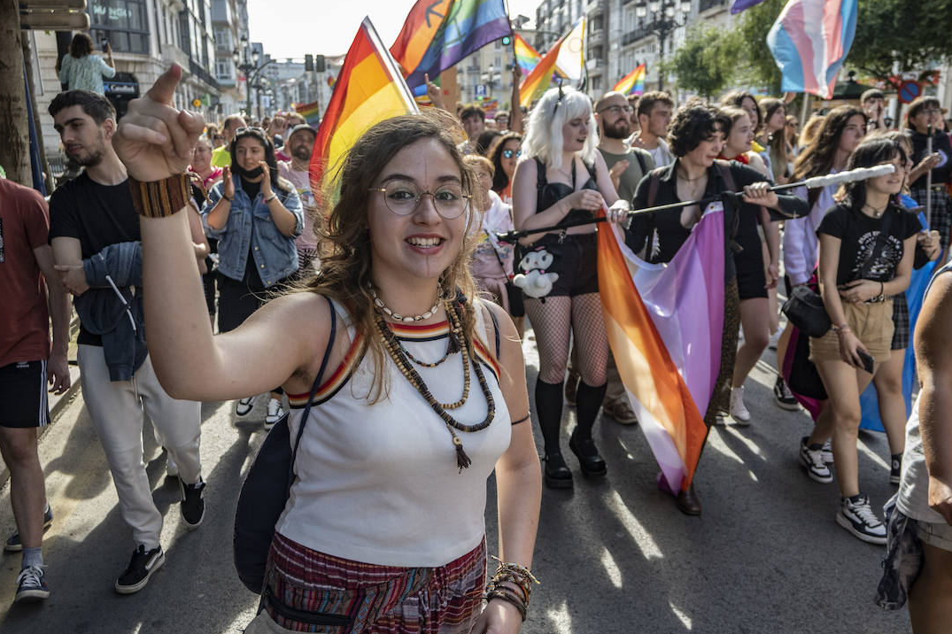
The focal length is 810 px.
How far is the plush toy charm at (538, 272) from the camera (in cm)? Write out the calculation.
Opposite edges: (550, 252), (524, 294)
Actual size ≈ 26.9 cm
Size in the image = √((550 - 524)² + (294 - 252)²) = 49 px
Depth = focal length · actual size / size in the image = 810 · 26.9 / 49 = 444.7 cm
